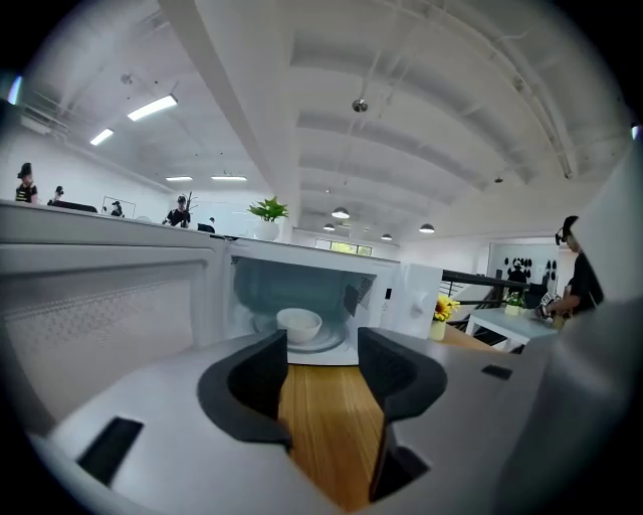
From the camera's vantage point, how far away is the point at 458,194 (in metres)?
3.687

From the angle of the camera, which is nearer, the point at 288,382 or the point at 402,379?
the point at 402,379

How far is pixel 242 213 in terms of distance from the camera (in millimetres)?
4332

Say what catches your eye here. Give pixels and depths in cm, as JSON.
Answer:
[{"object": "round white bowl", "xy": [299, 325], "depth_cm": 32.4}, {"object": "circular turntable plate", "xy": [334, 339], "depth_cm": 33.1}]

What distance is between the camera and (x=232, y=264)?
257 mm

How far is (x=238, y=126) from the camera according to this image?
111.5cm

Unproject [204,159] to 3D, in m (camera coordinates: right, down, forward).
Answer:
(-3.254, -2.717, 3.104)

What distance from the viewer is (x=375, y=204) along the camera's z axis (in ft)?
16.197

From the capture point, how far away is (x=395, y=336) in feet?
0.239

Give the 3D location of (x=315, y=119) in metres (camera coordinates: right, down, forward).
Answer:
(-0.138, -2.826, 2.446)

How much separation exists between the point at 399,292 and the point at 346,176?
14.913 ft

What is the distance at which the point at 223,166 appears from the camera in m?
3.471

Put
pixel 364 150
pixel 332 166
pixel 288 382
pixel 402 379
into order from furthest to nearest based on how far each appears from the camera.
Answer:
1. pixel 332 166
2. pixel 364 150
3. pixel 288 382
4. pixel 402 379

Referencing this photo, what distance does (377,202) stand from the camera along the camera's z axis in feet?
15.971

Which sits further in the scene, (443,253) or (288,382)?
(443,253)

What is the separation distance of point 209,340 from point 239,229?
16.096 ft

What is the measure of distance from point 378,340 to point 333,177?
188.41 inches

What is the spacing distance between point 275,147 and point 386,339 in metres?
2.733
